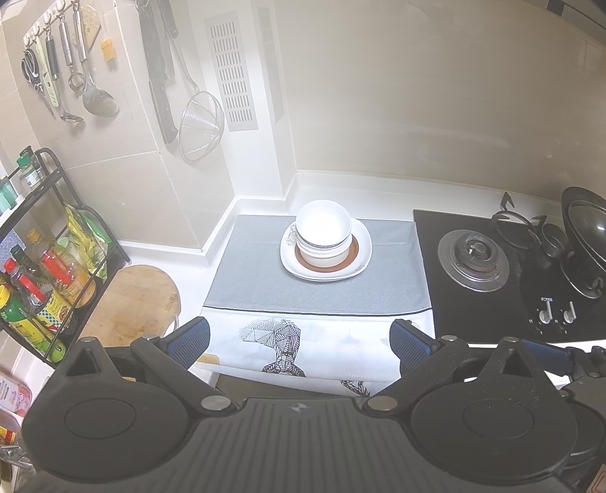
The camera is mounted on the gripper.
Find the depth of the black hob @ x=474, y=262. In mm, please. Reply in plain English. 566 millimetres, roughly.
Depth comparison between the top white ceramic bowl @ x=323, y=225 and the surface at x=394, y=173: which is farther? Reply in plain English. It would be the surface at x=394, y=173.
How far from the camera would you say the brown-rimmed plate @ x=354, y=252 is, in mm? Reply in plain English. It's about 634 millimetres away.
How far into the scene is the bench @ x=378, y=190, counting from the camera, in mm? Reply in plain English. 818 millimetres from the camera.
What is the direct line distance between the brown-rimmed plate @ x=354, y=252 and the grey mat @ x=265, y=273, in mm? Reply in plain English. approx 206 millimetres
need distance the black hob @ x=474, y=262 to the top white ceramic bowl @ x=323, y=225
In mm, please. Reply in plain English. Estimated: 359 millimetres.
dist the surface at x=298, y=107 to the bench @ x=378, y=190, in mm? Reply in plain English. roughly 337 millimetres
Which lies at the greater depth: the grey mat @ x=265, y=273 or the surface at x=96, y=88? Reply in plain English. The grey mat @ x=265, y=273 is further.
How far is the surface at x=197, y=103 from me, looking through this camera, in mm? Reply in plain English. 475 millimetres or so.
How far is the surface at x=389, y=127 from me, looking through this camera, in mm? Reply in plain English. Estimated at 682 millimetres.
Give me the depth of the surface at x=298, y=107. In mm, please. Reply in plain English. Looks like 697 millimetres.
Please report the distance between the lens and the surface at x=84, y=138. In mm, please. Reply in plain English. It's 447 millimetres away.
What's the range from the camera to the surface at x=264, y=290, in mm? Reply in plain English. 614 millimetres, roughly.
